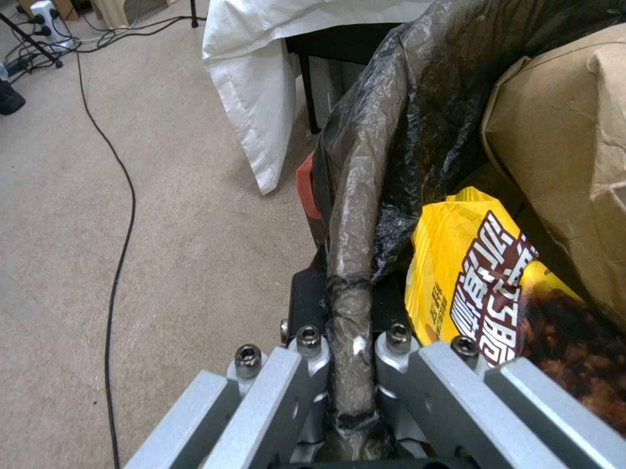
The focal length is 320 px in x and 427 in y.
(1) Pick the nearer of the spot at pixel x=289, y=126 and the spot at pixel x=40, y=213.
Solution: The spot at pixel x=289, y=126
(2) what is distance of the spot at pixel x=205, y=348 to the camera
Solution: 60.2 centimeters
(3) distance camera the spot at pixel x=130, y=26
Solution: 155.8 centimeters
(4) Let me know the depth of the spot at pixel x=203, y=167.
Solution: 89.0 centimeters
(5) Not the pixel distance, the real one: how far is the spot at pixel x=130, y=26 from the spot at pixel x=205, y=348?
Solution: 150.6 centimeters
